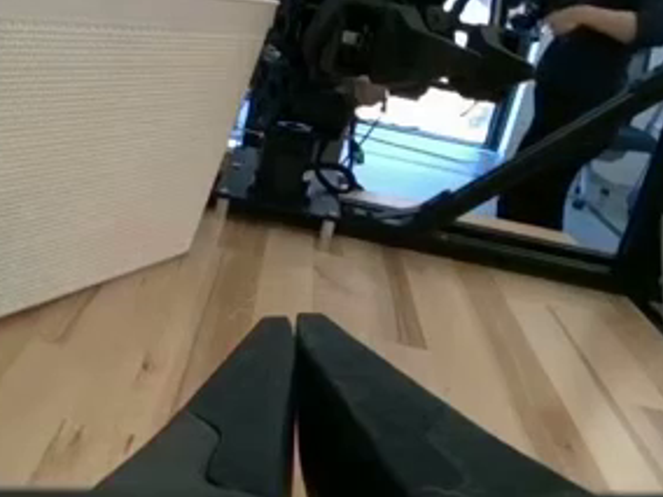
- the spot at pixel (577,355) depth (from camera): 0.64 metres
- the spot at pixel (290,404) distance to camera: 0.08 metres
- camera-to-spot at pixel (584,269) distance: 0.80 metres
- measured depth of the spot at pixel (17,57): 0.36 metres
